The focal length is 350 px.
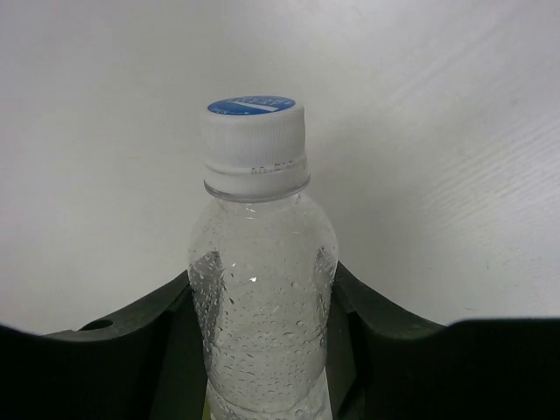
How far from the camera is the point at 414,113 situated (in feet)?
0.621

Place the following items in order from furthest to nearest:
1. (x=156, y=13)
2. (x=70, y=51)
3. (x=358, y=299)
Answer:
(x=70, y=51)
(x=156, y=13)
(x=358, y=299)

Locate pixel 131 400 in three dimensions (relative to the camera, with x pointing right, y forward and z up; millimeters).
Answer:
(-28, 63, -35)

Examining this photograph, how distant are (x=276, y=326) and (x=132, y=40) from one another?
205mm

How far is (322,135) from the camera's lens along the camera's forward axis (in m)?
0.208

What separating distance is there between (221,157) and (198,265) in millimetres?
36

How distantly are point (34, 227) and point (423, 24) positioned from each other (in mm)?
346

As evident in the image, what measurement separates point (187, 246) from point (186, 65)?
5.19 inches

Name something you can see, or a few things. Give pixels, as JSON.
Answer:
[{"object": "clear bottle", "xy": [261, 297]}]

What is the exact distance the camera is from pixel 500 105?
0.177m

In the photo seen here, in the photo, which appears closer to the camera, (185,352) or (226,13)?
(185,352)

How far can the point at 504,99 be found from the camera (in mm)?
176

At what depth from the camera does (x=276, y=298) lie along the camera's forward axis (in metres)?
0.099

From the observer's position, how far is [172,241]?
27.3 centimetres

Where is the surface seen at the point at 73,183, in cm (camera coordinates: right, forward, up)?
(-16.9, 27.8, 2.4)

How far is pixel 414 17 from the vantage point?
0.172m

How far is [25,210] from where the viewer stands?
30.6 centimetres

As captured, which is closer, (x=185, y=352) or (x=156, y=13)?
(x=185, y=352)
